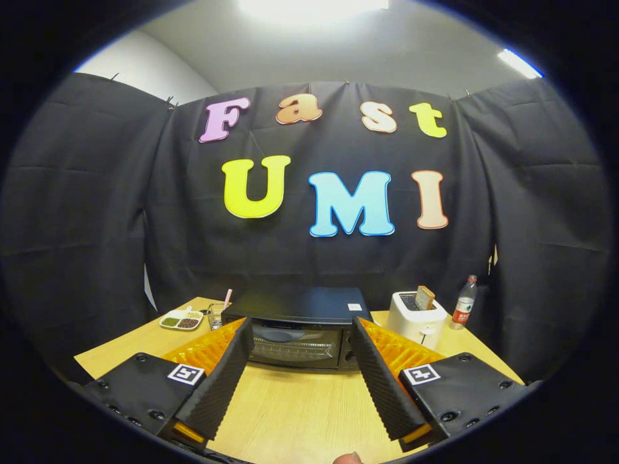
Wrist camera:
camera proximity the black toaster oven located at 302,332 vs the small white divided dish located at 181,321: The black toaster oven.
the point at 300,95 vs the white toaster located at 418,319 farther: The point at 300,95.
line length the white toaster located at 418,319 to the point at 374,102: 99.3 cm.
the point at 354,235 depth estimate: 75.8 cm.
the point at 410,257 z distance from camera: 73.2 cm.
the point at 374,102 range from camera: 74.9 cm.
